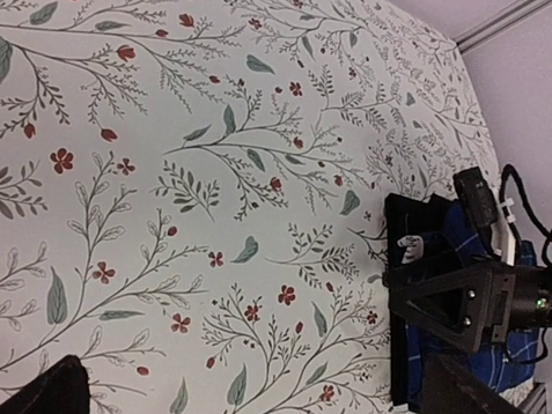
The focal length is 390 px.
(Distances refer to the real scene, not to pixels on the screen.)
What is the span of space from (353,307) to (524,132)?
1.849ft

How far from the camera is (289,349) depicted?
0.30 metres

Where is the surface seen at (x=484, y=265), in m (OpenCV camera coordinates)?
(0.158, 0.046, 0.269)

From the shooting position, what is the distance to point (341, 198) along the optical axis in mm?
379

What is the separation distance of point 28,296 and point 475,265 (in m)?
0.31

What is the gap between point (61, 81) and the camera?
9.57 inches

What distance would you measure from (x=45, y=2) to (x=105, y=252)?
203 millimetres

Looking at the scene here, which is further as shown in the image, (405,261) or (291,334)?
(405,261)

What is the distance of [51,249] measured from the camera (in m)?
0.22

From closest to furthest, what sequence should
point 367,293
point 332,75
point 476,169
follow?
point 476,169
point 367,293
point 332,75

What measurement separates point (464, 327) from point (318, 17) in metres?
0.38

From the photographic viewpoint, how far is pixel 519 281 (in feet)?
0.94

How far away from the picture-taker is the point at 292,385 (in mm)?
294

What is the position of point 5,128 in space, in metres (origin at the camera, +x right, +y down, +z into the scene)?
(-0.177, -0.049, 0.213)

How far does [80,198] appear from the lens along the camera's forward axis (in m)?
0.24

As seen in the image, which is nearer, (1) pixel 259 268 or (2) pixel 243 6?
(1) pixel 259 268

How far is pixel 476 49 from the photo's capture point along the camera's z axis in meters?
0.73

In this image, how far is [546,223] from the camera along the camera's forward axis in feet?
2.05

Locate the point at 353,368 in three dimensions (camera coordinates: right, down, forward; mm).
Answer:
(71, 147, 336)

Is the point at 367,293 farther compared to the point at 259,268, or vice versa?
the point at 367,293

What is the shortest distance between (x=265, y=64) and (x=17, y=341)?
0.32 metres

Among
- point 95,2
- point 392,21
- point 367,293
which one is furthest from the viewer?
point 392,21

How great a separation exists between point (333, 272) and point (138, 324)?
0.18 m
